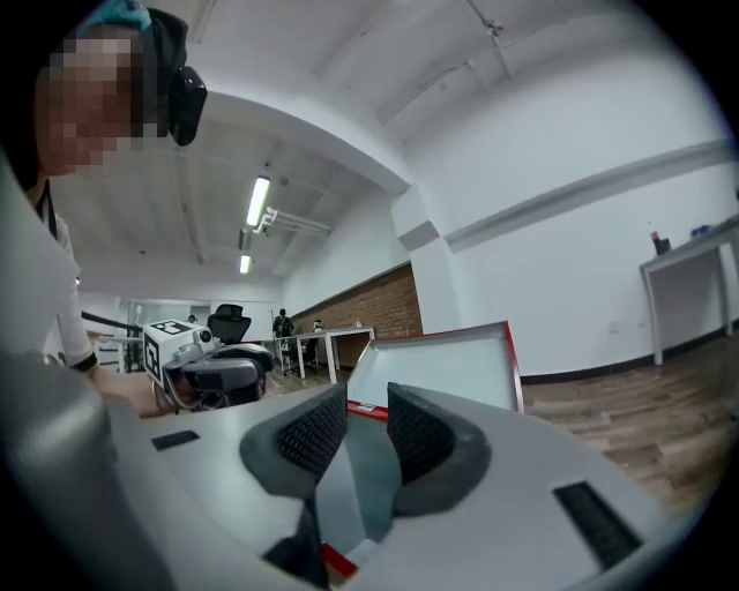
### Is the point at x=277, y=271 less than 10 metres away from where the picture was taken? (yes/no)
yes

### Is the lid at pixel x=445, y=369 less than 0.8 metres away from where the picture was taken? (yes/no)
yes

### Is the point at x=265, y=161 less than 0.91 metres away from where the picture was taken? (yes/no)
no

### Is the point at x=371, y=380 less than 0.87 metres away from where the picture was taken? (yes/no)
yes

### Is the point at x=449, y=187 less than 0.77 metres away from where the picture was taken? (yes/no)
no

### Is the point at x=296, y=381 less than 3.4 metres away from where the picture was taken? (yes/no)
yes

